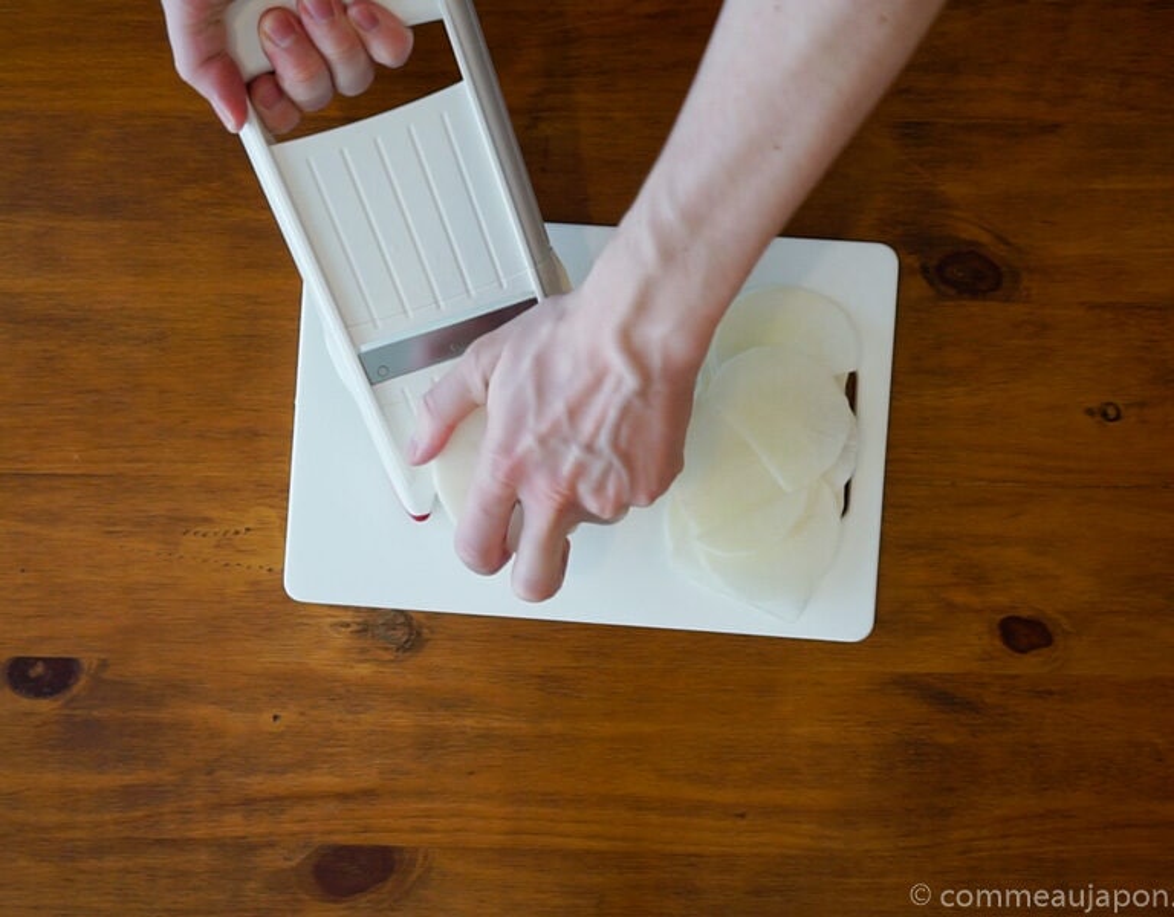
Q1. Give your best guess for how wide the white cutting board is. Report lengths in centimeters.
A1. 19.7

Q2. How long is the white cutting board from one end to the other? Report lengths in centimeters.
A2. 30.0

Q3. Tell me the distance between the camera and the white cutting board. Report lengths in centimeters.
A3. 81.4

